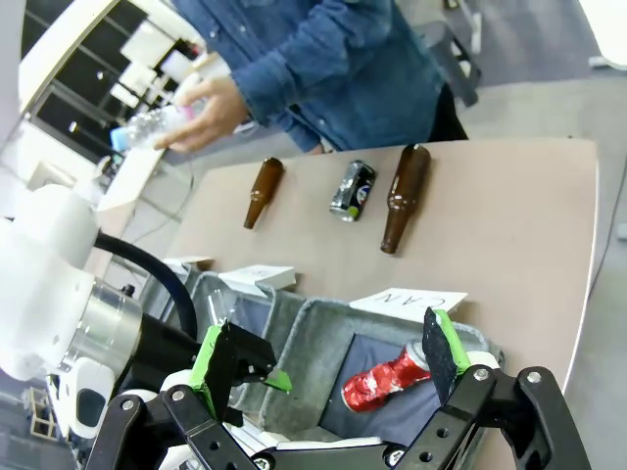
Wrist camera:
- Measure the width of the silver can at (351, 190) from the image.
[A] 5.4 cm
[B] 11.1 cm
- A
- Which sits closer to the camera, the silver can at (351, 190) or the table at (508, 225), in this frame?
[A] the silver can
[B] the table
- B
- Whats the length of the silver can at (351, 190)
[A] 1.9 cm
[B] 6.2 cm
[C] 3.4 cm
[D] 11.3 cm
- D
